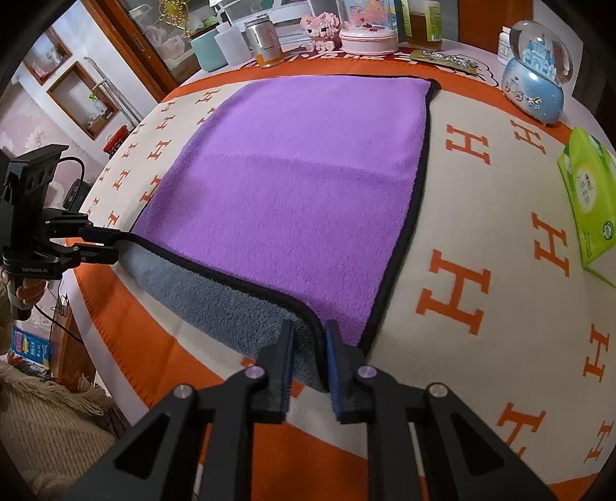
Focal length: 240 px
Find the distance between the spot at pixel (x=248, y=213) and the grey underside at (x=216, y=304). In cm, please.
about 7.8 cm

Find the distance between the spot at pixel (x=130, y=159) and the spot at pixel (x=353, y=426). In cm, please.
about 54.5 cm

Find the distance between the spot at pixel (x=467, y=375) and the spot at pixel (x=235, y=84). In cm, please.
about 51.3 cm

